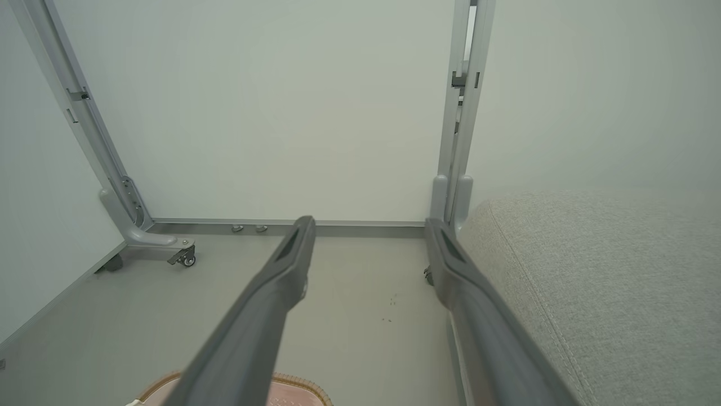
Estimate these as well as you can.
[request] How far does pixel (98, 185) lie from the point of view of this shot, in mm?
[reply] about 725 mm
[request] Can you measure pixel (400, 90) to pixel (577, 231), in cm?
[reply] about 48.1 cm
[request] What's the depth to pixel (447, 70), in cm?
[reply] about 63.8 cm
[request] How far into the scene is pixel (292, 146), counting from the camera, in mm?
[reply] about 761 mm
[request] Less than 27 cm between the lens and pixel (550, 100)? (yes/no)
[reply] no
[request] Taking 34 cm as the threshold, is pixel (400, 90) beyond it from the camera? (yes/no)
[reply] yes
